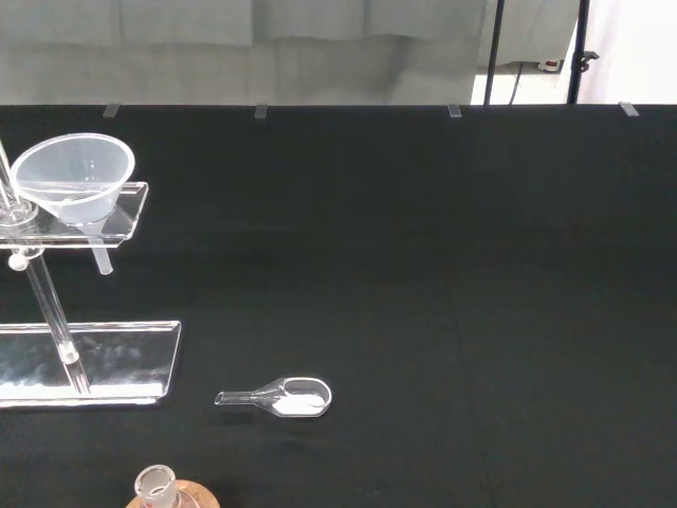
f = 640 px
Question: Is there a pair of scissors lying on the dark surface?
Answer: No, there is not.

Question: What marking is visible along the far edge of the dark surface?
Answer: Several small grey strips resembling tape are spaced along the far edge.

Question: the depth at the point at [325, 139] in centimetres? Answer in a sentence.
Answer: The estimated depth of the point at [325, 139] from the camera is 97.0 centimeters.

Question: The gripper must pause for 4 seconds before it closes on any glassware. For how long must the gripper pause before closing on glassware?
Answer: The gripper must pause for 4 seconds.

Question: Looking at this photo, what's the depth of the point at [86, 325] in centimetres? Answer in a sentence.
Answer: Looking through the camera, the point at [86, 325] is about 67.1 centimeters away.

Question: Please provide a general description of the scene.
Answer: A black work surface holds several pieces of laboratory-style equipment, including a clear stand supporting a translucent funnel on the left. A small clear scoop-shaped vessel lies on the surface, and the neck of a glass container appears at the bottom edge. Pale hanging material and dark poles are visible in the background.

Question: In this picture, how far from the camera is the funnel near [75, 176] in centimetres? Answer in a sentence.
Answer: Measured from the camera, the funnel near [75, 176] is 52.9 centimeters away.

